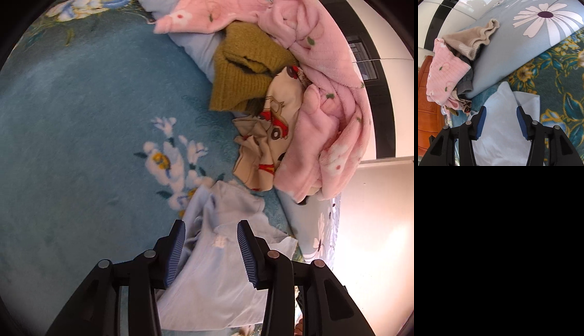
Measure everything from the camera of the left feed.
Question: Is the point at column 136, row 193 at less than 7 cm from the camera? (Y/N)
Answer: N

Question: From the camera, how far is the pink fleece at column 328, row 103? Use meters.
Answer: 0.163 m

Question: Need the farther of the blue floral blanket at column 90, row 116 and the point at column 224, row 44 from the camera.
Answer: the point at column 224, row 44

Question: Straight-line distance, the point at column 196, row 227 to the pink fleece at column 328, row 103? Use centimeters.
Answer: 26.7 cm

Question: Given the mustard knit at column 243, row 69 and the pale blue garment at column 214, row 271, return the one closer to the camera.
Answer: the mustard knit

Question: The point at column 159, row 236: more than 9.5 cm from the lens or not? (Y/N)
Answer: Y

